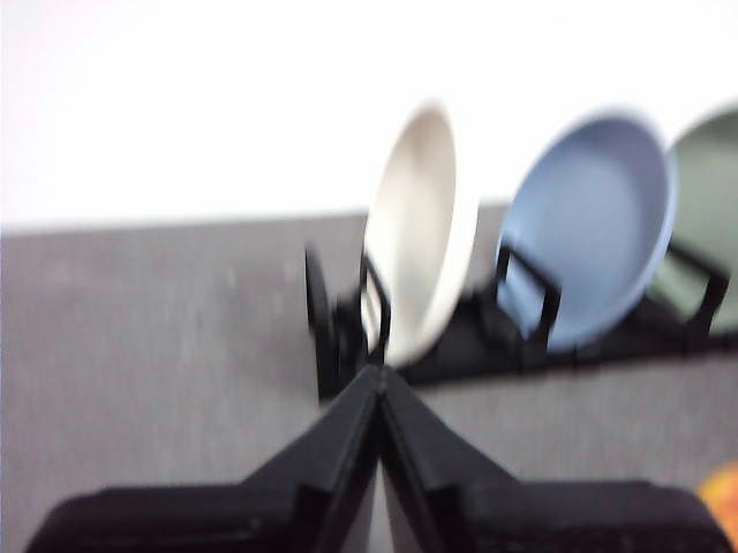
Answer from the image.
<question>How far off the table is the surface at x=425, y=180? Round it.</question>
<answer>13 centimetres.</answer>
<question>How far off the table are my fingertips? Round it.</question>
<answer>17 centimetres.</answer>
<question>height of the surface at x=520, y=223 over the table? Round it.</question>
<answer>7 centimetres.</answer>
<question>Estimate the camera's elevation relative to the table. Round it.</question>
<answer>26 centimetres.</answer>
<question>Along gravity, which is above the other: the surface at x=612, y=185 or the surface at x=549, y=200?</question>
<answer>The surface at x=612, y=185.</answer>
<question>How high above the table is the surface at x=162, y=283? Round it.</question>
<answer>0 centimetres.</answer>
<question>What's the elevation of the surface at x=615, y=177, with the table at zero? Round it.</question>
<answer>13 centimetres.</answer>
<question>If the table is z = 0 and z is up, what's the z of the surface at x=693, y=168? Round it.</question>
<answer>12 centimetres.</answer>
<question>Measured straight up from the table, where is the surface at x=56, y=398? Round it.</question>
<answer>0 centimetres.</answer>
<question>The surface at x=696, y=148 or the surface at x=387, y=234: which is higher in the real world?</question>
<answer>The surface at x=696, y=148.</answer>
